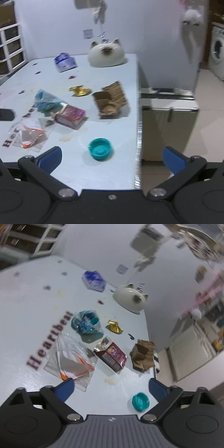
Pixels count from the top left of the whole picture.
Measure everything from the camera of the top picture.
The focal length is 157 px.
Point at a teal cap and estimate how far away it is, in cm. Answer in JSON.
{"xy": [100, 148], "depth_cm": 33.4}
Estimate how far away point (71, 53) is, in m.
0.90
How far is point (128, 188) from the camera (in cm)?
26.1
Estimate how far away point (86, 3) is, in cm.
70.5
